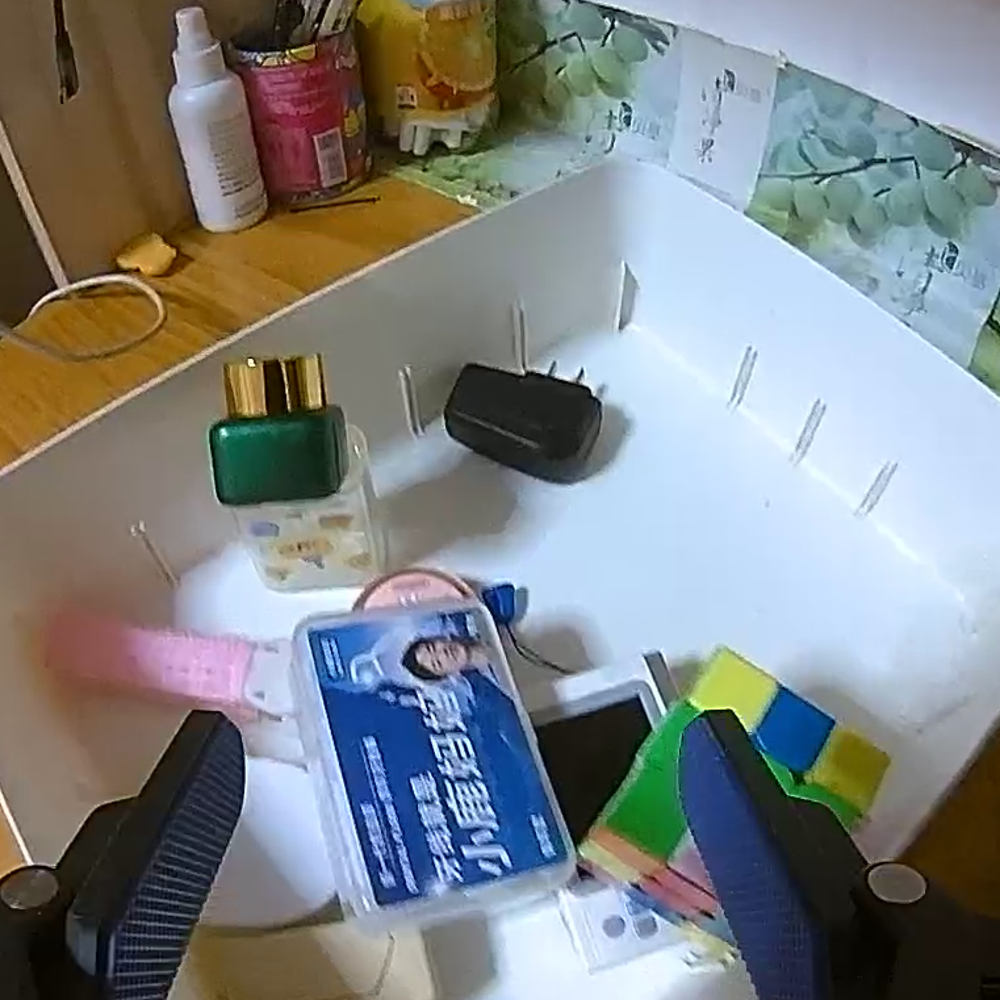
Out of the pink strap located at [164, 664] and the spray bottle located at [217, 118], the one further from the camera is the spray bottle.
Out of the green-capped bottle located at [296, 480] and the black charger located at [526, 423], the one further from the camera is the black charger.
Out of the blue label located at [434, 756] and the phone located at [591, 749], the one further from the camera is the phone.
